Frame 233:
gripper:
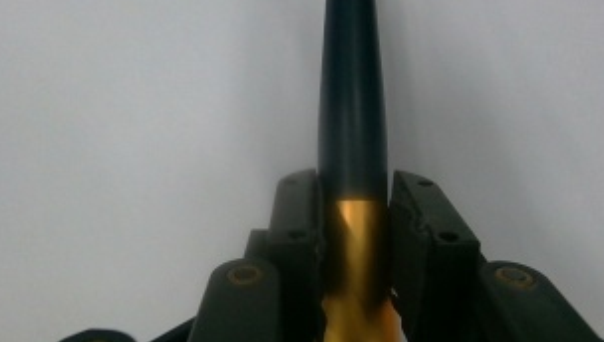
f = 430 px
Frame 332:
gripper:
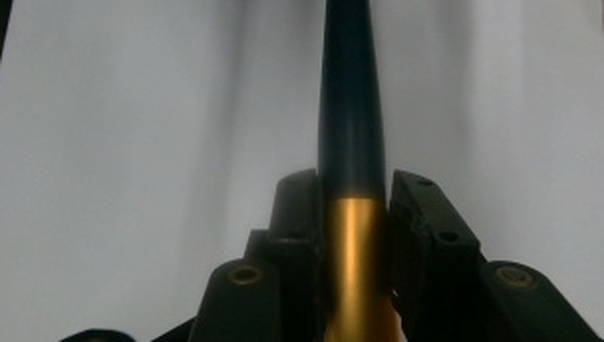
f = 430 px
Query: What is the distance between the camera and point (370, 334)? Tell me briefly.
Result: 8 cm.
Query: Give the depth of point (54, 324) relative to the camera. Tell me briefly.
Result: Somewhere near 18 cm.
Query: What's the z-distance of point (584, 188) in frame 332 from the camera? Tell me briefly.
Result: 22 cm.
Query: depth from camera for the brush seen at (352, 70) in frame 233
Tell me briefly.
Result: 9 cm, roughly.
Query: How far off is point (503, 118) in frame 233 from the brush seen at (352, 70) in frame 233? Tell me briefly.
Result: About 9 cm, straight-line.
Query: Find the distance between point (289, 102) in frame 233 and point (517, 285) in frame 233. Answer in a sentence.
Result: The distance is about 11 cm.
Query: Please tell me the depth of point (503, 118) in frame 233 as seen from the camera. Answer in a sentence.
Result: I'd say 16 cm.
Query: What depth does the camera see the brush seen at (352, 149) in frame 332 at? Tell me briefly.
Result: Estimated at 9 cm.
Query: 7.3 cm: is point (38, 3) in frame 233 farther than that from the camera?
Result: Yes.
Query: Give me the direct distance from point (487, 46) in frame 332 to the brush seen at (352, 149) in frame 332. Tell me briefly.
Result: Close to 18 cm.
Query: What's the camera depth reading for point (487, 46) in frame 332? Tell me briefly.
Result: 23 cm or so.
